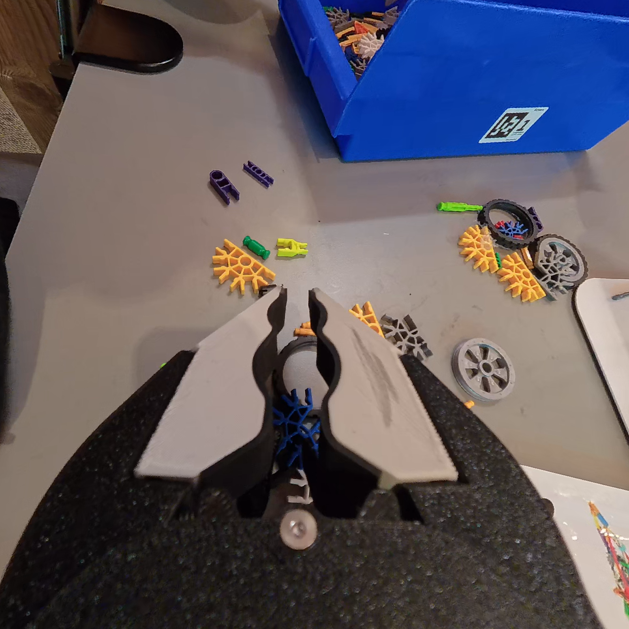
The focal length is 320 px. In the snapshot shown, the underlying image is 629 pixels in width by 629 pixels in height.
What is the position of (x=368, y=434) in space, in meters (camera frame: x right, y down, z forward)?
(0.012, 0.027, 0.071)

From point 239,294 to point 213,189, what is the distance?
7.9 centimetres

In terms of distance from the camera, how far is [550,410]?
0.204 m

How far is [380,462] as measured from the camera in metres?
0.065

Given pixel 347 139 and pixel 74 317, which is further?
pixel 347 139

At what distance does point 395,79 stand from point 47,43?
595mm

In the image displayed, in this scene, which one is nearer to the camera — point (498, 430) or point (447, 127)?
point (498, 430)

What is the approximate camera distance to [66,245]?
172 mm

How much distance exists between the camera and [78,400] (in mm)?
144

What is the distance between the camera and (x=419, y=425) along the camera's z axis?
0.074 metres

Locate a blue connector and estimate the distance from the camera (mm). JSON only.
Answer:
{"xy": [297, 423], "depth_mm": 152}

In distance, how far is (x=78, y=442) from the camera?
0.137m

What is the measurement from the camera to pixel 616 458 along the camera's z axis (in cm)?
20.0

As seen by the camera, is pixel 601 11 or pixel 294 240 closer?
pixel 294 240

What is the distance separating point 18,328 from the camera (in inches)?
5.90

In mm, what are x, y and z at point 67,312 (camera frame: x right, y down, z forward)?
(-128, 0, 158)

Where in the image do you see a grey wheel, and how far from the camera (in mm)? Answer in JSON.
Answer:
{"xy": [483, 368], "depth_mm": 202}

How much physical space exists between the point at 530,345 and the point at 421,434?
0.627 ft

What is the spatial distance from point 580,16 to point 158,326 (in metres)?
0.279

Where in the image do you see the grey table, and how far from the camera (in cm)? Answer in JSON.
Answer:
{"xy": [127, 193], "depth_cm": 19.4}

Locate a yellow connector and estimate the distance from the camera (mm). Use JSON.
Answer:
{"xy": [241, 267], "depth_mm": 186}

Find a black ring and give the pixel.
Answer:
(297, 351)
